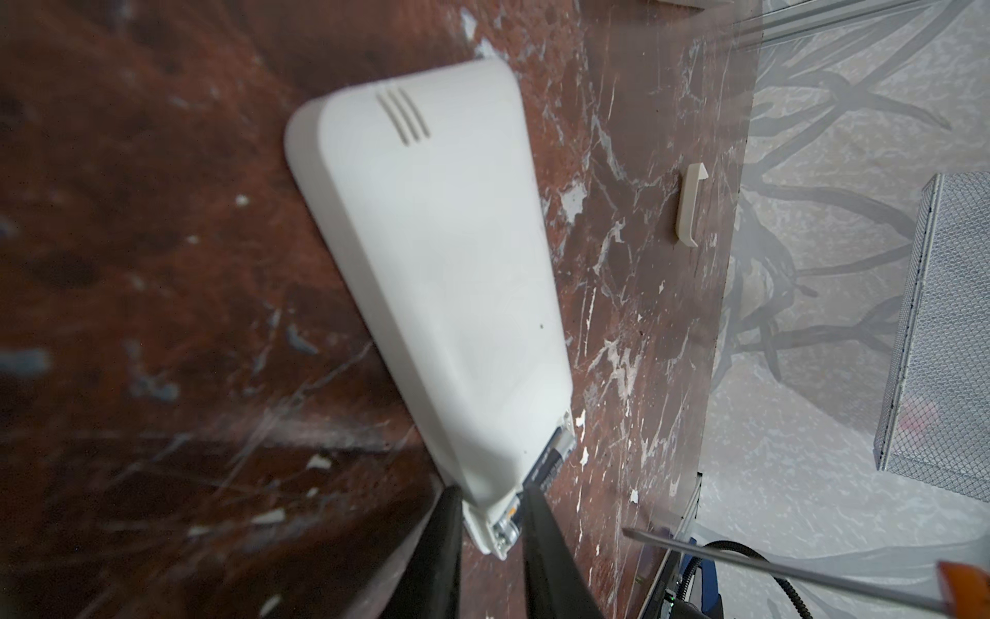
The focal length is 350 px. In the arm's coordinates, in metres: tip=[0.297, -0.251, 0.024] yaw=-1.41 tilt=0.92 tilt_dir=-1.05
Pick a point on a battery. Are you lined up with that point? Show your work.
Battery: at (552, 455)
Spot straight below the gripper: (490, 509)
Offset right in the picture ≈ 0.029 m
Offset up in the picture ≈ 0.002 m
Picture right, in the arm's axes = (cos(yaw), sin(yaw)) = (cos(-1.41), sin(-1.41)) = (0.160, -0.987)
Picture up, in the arm's axes = (-sin(yaw), cos(yaw)) = (0.987, 0.160)
Move = offset right * picture right + offset up * picture up = 0.029 * (0.160, -0.987) + 0.002 * (0.987, 0.160) = (0.007, -0.028) m
Target = tip + move = (0.297, -0.251) + (0.007, -0.028) = (0.304, -0.279) m
Length of the move = sqrt(0.007^2 + (-0.028)^2) = 0.029 m
Lined up (within 0.02 m)? 0.029 >= 0.02, so no
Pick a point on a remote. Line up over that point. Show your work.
Remote: at (439, 269)
Spot straight below the gripper: (490, 509)
Offset right in the picture ≈ -0.017 m
Offset up in the picture ≈ 0.062 m
Picture right, in the arm's axes = (cos(yaw), sin(yaw)) = (cos(-1.41), sin(-1.41)) = (0.160, -0.987)
Picture up, in the arm's axes = (-sin(yaw), cos(yaw)) = (0.987, 0.160)
Move = offset right * picture right + offset up * picture up = -0.017 * (0.160, -0.987) + 0.062 * (0.987, 0.160) = (0.058, 0.027) m
Target = tip + move = (0.297, -0.251) + (0.058, 0.027) = (0.355, -0.224) m
Length of the move = sqrt(0.058^2 + 0.027^2) = 0.064 m
Lined up to begin with (within 0.02 m)? 0.064 >= 0.02, so no
